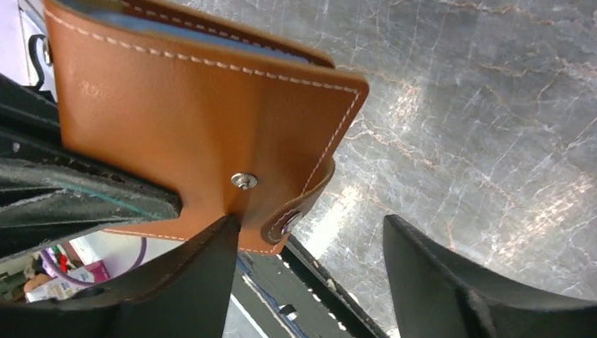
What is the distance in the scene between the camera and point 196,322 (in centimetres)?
9.8

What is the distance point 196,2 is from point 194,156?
0.251 m

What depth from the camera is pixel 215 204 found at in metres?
0.140

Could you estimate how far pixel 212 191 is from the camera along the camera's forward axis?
134 millimetres

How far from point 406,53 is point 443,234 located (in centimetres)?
11.4

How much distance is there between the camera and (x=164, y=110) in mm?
104

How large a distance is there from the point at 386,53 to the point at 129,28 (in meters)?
0.166

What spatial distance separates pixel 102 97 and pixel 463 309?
100 millimetres

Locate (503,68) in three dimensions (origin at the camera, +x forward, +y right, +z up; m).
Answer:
(0.182, 0.102, 0.050)

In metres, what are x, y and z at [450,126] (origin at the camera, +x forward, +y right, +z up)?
(0.209, 0.086, 0.024)

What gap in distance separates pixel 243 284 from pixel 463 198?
27.6cm

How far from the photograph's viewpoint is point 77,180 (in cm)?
11.8

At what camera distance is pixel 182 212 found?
0.476 ft

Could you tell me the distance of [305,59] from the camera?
104 millimetres

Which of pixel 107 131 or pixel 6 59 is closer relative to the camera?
pixel 107 131

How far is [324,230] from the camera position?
0.304 meters

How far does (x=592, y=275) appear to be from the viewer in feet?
0.597

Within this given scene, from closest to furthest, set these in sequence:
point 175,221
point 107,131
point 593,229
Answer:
1. point 107,131
2. point 175,221
3. point 593,229

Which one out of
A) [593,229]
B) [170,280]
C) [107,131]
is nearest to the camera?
[170,280]

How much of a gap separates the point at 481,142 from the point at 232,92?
155mm

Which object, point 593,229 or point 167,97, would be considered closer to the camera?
point 167,97

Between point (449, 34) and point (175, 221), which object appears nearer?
point (175, 221)

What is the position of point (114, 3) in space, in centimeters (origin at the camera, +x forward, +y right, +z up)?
(9.1, -4.4, 3.9)
